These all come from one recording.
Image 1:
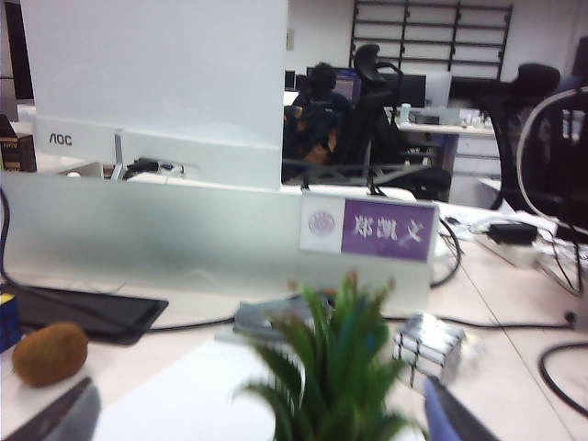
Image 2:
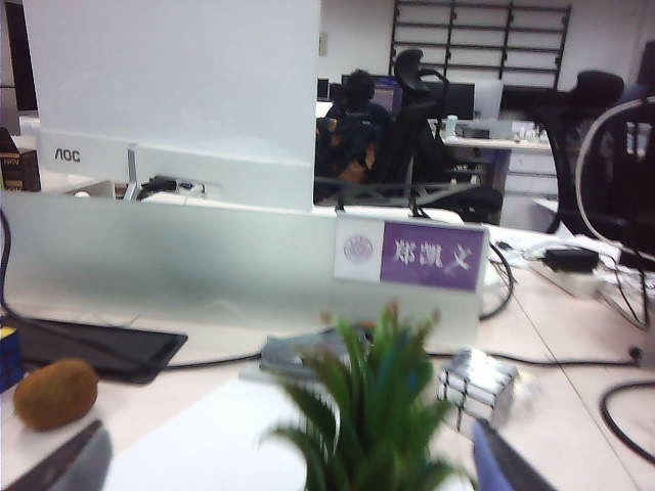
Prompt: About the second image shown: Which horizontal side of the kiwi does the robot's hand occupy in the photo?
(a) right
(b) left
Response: a

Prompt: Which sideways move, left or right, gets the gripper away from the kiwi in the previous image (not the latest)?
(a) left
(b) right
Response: b

